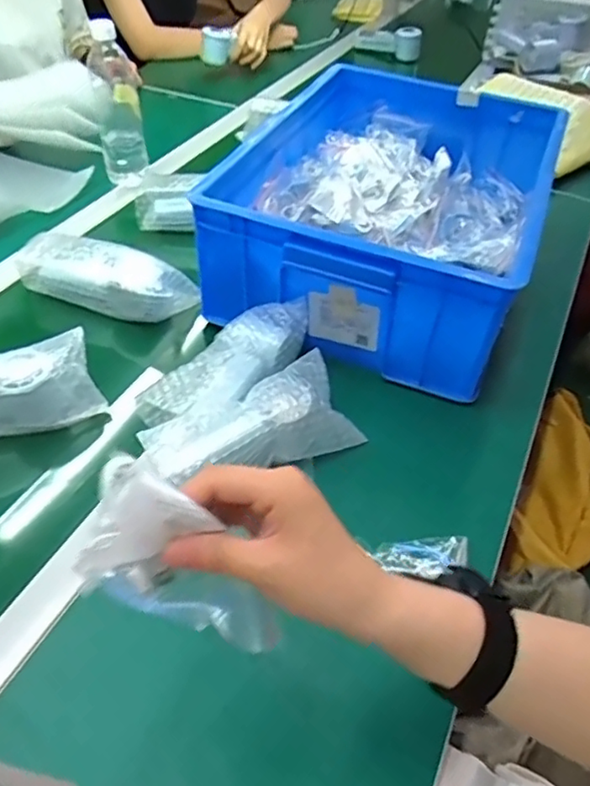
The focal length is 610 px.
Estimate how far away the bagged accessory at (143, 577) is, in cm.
27.7
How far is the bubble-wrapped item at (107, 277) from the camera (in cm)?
73.7
